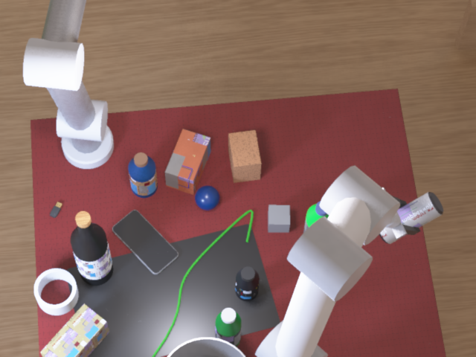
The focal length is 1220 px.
- Estimate the distance from the camera to the ball.
A. 5.51 meters
B. 2.75 meters
C. 11.05 meters
- B. 2.75 meters
- Quick check: width of the cube at pixel (x=279, y=219)?
A. 0.02 meters
B. 0.05 meters
- B. 0.05 meters
- Depth of the cube at pixel (x=279, y=219) from the viewer?
A. 2.74 meters
B. 1.35 meters
- A. 2.74 meters
- Work out how far the box at pixel (x=187, y=161) is from the ball at pixel (x=207, y=198).
A. 0.09 meters
B. 0.05 meters
- A. 0.09 meters
- Not the length, the width: how wide is the box at pixel (x=187, y=161)?
A. 0.13 meters
B. 0.08 meters
- B. 0.08 meters
- What size is the box at pixel (x=187, y=161) along its longest edge?
A. 0.14 meters
B. 0.10 meters
- A. 0.14 meters
- Quick one: depth of the box at pixel (x=187, y=161)?
A. 2.76 meters
B. 1.32 meters
- A. 2.76 meters
- the ball broader than 0.1 meters
A. No
B. Yes
- A. No
